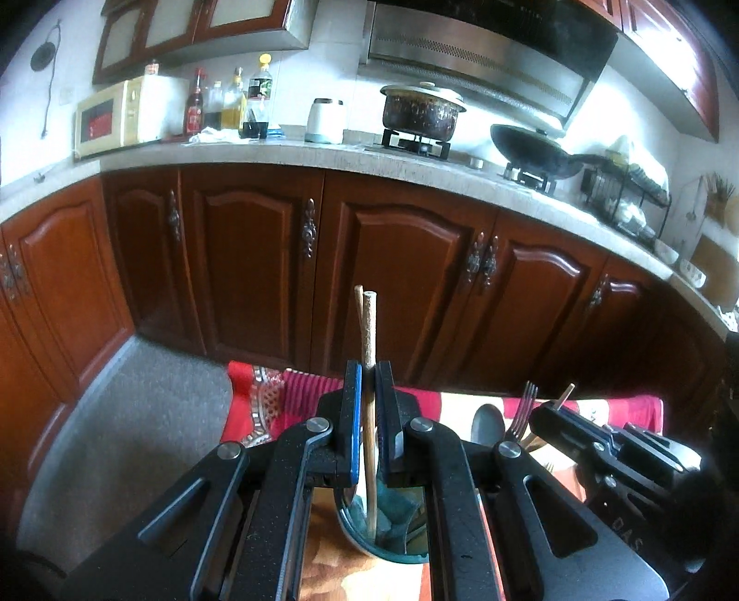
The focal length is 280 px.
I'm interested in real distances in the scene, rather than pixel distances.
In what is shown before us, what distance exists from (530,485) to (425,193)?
1.981 ft

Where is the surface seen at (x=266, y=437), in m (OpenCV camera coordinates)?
(-0.125, 0.171, 0.319)

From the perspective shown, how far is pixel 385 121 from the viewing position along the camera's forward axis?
693 millimetres

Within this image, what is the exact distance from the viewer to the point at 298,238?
66.6cm

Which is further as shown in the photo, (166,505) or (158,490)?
(158,490)

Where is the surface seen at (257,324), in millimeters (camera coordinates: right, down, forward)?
(-330, 66, 832)

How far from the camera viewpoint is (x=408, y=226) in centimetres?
62.8

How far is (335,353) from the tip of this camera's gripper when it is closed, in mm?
753

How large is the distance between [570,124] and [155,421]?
6.444ft

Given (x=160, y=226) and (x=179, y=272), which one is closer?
(x=160, y=226)

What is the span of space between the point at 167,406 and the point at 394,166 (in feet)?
3.410

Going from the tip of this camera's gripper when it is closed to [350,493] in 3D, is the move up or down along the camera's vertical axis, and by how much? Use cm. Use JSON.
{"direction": "down", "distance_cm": 9.4}

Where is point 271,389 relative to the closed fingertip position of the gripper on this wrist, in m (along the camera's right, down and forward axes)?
(-0.119, 0.076, 0.208)

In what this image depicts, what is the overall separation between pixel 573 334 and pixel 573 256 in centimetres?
28.5

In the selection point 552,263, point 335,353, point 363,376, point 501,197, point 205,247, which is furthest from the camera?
point 335,353

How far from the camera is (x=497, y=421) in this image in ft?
0.621

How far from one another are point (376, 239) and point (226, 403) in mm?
755

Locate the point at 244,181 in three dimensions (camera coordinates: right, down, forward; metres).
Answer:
(-0.288, -0.289, 0.590)

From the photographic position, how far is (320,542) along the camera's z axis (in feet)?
0.715

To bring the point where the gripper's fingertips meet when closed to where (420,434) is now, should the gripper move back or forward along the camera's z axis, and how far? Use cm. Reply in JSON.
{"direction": "back", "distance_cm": 5.5}

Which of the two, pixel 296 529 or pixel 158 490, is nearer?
pixel 296 529

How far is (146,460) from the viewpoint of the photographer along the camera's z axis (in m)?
0.603

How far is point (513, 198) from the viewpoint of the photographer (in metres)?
0.540

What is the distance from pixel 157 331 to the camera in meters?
0.914

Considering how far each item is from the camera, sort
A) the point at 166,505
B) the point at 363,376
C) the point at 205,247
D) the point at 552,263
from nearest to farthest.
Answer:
the point at 166,505, the point at 363,376, the point at 552,263, the point at 205,247

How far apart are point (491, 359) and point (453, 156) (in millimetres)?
798

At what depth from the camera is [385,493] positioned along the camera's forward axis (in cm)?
20.7
